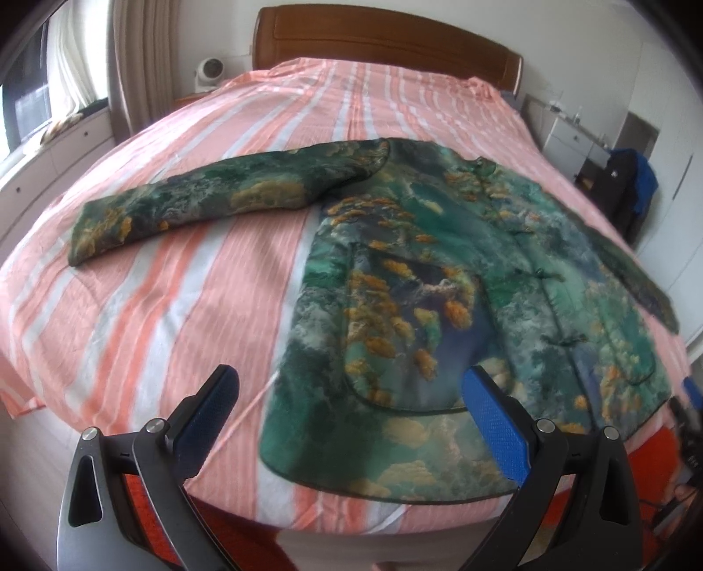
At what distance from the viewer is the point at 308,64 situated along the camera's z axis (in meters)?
1.240

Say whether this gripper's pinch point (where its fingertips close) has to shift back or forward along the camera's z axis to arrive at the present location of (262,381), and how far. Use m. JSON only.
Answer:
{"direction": "forward", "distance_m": 0.052}

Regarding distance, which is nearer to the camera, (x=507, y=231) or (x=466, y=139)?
(x=507, y=231)

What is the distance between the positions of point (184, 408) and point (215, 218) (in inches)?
10.34

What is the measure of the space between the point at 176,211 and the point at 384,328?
0.247 m

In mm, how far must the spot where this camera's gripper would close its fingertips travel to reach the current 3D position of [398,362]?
58

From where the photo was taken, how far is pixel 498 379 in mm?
176

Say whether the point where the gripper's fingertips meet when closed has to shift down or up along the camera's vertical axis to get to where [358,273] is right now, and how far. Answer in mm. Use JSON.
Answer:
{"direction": "up", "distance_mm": 52}

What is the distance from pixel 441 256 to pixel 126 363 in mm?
303

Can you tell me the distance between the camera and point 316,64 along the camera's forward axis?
48.04 inches

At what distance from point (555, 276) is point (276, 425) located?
1.112 ft

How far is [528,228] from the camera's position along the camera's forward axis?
34.1 cm

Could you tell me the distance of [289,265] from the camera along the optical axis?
25.3cm

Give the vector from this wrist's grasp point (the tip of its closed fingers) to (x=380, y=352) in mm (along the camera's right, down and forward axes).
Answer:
(21, 3, 48)

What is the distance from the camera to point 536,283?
0.845 feet

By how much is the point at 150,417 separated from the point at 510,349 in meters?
0.291

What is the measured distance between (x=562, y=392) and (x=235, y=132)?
0.670 meters

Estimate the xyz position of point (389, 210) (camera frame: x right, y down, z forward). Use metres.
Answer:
(0.043, -0.095, 0.291)

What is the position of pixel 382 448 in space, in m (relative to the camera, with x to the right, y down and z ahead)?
(0.019, 0.091, 0.143)

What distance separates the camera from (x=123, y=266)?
220 millimetres

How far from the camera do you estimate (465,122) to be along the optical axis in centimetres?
93.2

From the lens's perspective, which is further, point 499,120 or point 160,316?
point 499,120

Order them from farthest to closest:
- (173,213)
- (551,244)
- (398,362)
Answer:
(551,244) > (173,213) > (398,362)

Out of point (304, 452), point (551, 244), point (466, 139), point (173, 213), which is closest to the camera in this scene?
point (304, 452)

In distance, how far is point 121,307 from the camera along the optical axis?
0.628ft

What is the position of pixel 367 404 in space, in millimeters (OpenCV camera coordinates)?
(11, 66, 157)
